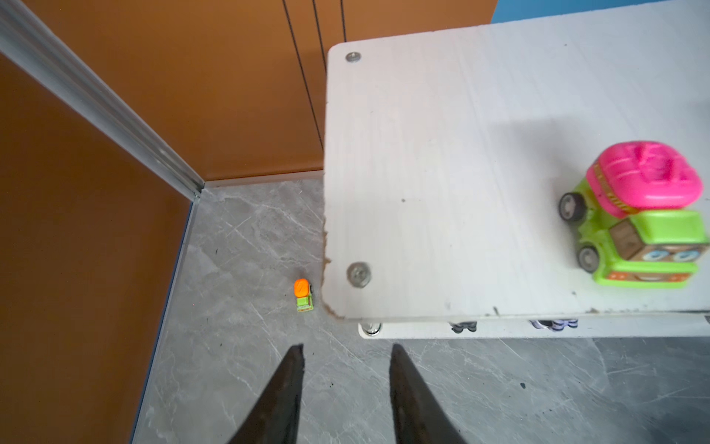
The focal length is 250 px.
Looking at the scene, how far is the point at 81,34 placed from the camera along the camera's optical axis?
0.342 metres

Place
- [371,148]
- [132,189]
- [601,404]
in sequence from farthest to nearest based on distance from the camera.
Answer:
[132,189], [601,404], [371,148]

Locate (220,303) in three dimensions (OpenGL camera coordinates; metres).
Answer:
(-0.244, -0.156, -0.482)

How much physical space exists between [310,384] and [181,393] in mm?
224

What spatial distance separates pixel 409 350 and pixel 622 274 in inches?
14.41

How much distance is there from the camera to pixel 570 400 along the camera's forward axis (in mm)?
363

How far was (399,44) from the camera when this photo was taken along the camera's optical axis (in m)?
0.194

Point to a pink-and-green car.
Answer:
[645, 215]

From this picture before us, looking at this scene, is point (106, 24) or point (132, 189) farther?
point (132, 189)

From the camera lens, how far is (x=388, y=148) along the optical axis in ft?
0.501

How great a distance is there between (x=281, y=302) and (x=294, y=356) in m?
0.411

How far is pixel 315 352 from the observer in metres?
0.427

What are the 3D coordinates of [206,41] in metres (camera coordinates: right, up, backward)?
(-0.199, 0.234, -0.354)

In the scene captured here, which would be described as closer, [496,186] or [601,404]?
[496,186]

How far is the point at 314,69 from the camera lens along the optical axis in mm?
395

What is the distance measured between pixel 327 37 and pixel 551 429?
0.611m

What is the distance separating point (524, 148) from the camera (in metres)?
0.141

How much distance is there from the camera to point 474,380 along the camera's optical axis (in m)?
0.386
